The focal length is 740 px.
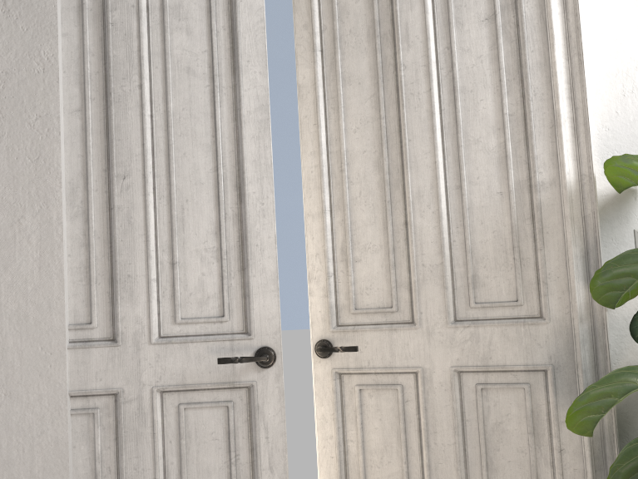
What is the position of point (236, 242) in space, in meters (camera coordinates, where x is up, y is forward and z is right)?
(-0.01, 2.76, -0.31)

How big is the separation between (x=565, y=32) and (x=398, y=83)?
2.18 feet

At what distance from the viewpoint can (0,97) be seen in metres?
2.73

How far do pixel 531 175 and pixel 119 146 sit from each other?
5.16 feet

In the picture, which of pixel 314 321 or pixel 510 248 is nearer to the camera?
pixel 510 248

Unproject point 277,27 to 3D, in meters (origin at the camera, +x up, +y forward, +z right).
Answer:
(11.61, 40.53, -2.29)

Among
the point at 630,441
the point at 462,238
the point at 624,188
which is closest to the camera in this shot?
the point at 630,441

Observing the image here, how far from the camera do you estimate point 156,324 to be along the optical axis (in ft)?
8.89

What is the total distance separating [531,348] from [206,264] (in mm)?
1259

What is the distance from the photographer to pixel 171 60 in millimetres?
2818

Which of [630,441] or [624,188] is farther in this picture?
[624,188]

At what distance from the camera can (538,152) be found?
9.31ft

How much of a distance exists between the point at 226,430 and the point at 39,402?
2.25ft

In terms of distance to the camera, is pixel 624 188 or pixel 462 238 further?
pixel 462 238

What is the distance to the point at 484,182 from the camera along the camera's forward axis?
9.59 ft

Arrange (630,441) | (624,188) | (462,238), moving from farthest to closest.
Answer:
(462,238) > (624,188) > (630,441)

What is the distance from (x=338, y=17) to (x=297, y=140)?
39998 millimetres

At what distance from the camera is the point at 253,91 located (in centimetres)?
280

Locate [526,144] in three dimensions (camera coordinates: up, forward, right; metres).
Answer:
(0.37, 2.87, 0.80)

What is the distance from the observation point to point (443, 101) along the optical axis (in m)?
3.00

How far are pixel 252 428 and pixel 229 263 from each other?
2.02 ft

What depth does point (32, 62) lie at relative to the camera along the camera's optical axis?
275 centimetres

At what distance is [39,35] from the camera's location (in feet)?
9.07
